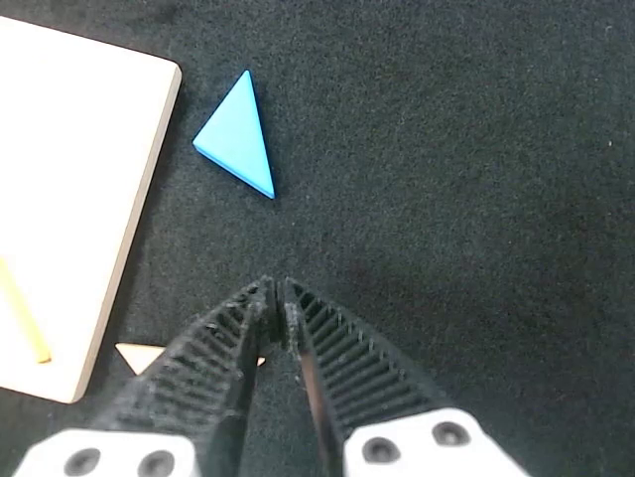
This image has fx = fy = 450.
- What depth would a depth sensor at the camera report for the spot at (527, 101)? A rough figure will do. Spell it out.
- seven inches
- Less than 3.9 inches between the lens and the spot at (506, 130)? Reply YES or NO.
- NO
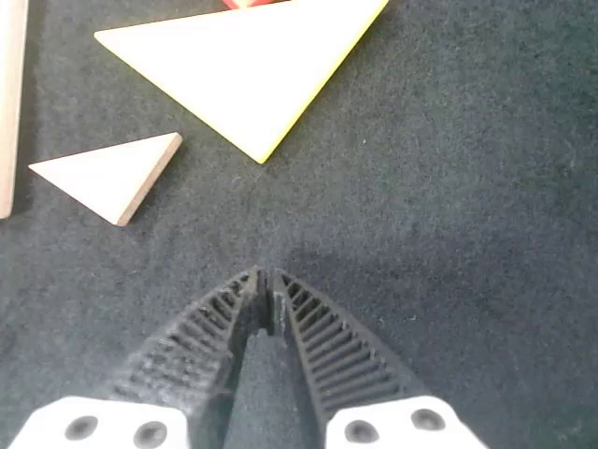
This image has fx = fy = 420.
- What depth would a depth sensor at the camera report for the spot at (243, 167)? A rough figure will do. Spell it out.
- five inches
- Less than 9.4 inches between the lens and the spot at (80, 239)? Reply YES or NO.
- YES
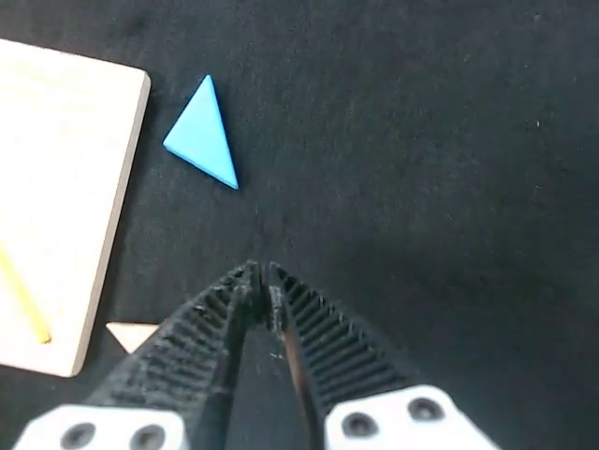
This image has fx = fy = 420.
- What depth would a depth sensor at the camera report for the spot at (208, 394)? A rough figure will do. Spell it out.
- three inches
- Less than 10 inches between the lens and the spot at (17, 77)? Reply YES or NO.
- YES
